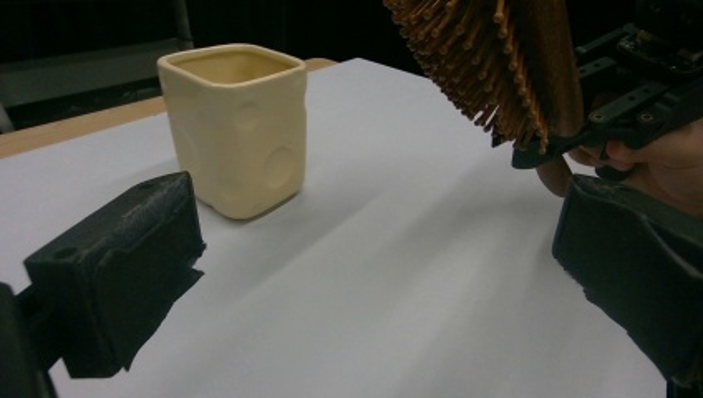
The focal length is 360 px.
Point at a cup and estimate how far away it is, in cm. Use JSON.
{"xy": [236, 125], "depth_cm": 22.8}
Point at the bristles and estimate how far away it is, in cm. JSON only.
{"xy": [471, 62], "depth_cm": 14.1}
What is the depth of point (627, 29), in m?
0.234
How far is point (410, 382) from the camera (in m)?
0.192
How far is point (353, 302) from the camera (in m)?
0.231
